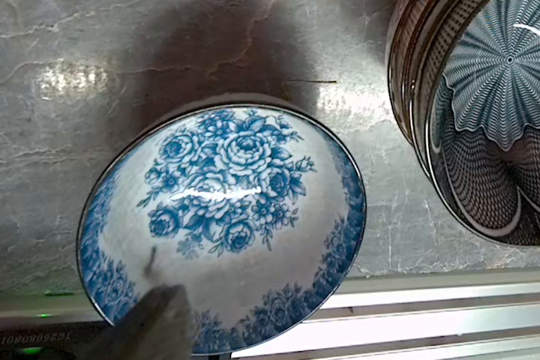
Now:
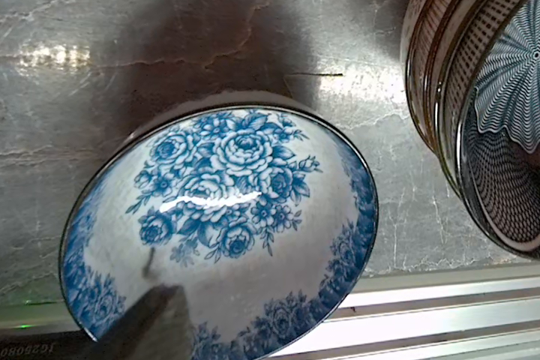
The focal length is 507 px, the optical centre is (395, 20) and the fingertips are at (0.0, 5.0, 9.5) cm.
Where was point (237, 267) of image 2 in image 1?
[238, 261]
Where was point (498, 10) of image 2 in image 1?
[461, 14]
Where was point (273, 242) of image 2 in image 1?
[272, 238]
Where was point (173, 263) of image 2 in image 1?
[179, 256]
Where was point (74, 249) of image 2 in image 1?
[90, 233]
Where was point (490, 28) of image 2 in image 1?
[454, 31]
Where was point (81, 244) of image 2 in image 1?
[96, 229]
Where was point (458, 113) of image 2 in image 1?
[428, 107]
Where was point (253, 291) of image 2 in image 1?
[252, 282]
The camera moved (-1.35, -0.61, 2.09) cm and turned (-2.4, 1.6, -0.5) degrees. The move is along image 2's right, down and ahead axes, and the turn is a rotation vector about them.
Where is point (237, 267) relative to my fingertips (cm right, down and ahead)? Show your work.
In image 1: (238, 261)
Lens distortion: small
Without the rotation = (238, 261) rotated by (2.4, -1.6, 0.5) degrees = (223, 236)
Shift in y = 236 - 267 = -31 px
Pixels from centre = 236 - 20 = 216 px
Depth = (focal length * move down - pixels from centre * move ahead) / shift = (507 * (-0.61) - 216 * 2.09) / (-31) = (-309.27 - 451.44) / (-31) = -760.71 / (-31) = 24.5 cm
Right of the camera ≈ -7.6 cm
Down from the camera ≈ 11.2 cm
Offset = (right, down, depth) - fingertips = (-7.6, 11.2, 24.5) - (0.0, 5.0, 9.5) = (-7.6, 6.2, 15.0) cm
Between the fingers? no
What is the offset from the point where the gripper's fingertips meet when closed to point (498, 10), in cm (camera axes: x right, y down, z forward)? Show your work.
In image 1: (461, 14)
Lens distortion: small
Without the rotation = (461, 14) rotated by (2.4, -1.6, 0.5) degrees = (447, -7)
Shift in x = 447 - 498 = -51 px
Pixels from centre = 447 - 395 = 52 px
Depth = (focal length * move right - pixels from centre * move ahead) / shift = (507 * (-1.35) - 52 * 2.09) / (-51) = (-684.45 - 108.68) / (-51) = -793.13 / (-51) = 15.6 cm
Right of the camera = (x - centre x) * depth / focal length = (498 - 395) * 15.6 / 507 = 3.2 cm
Down from the camera = (y - centre y) * depth / focal length = (10 - 20) * 15.6 / 507 = -0.3 cm
Offset = (right, down, depth) - fingertips = (3.2, -0.3, 15.6) - (0.0, 5.0, 9.5) = (3.2, -5.3, 6.1) cm
Between the fingers? no
